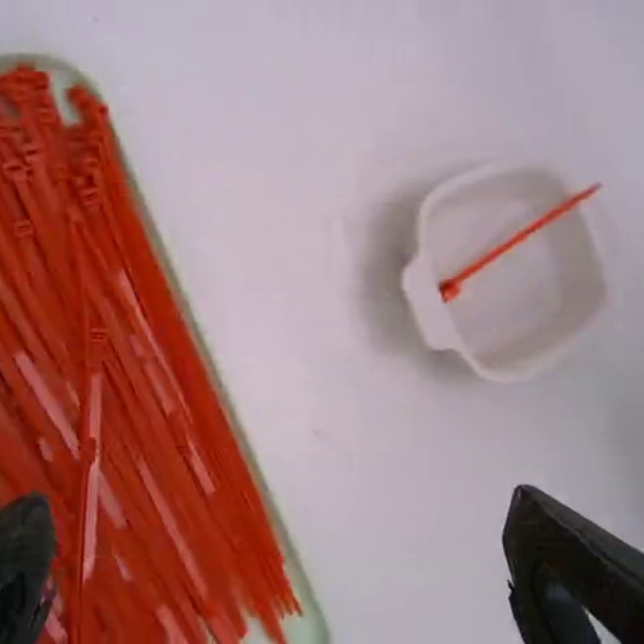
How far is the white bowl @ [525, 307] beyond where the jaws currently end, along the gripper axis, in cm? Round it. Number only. 32
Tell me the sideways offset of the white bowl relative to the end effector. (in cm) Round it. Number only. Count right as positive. +20
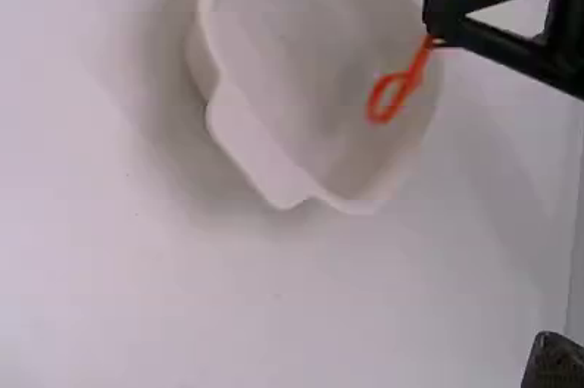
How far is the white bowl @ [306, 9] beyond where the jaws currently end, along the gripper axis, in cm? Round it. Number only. 29
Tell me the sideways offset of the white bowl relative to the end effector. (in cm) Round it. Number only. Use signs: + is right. +4
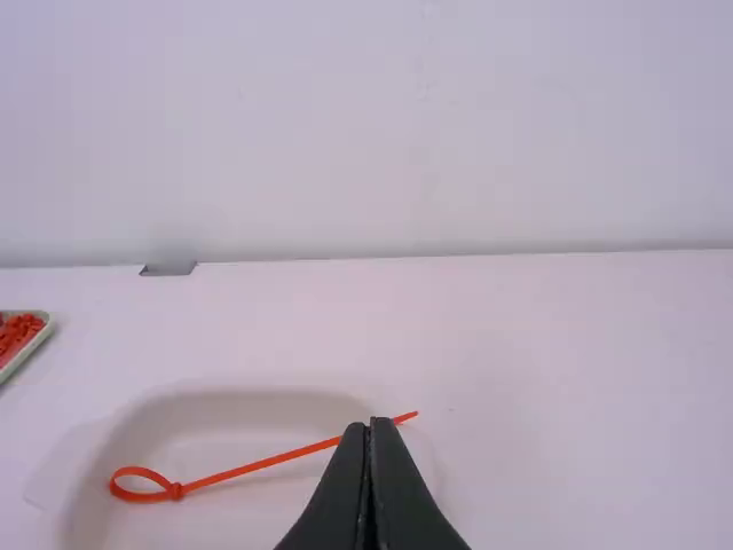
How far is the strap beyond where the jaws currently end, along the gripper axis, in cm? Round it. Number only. 13
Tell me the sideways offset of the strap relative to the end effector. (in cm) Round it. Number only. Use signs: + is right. -13
